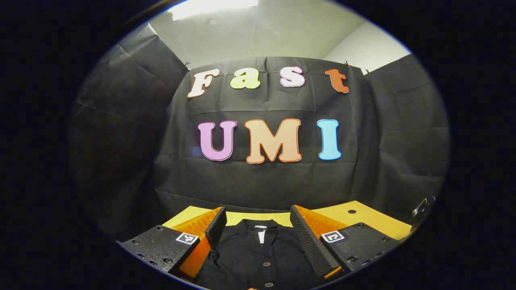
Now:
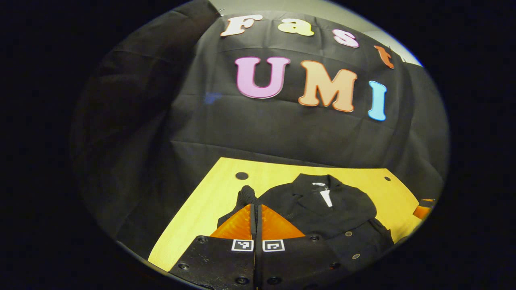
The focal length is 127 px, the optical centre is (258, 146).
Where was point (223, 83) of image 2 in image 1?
[191, 146]
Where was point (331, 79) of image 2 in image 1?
[273, 134]
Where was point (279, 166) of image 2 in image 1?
[232, 215]
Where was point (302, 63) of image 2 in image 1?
[246, 124]
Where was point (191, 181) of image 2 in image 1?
hidden
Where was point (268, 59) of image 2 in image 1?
[221, 124]
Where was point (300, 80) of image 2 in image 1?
[247, 141]
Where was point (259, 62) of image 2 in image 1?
[214, 127]
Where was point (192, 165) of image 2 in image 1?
[172, 210]
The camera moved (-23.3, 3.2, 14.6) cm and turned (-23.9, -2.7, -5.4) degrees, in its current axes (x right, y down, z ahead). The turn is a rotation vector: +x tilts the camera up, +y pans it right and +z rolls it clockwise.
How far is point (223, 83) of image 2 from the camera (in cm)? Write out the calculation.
Same point in image 1: (191, 146)
Lens distortion: too large to triangulate
Depth ≈ 63.0 cm
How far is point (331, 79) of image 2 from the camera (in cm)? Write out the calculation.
Same point in image 1: (273, 134)
Lens distortion: too large to triangulate
Depth ≈ 50.9 cm
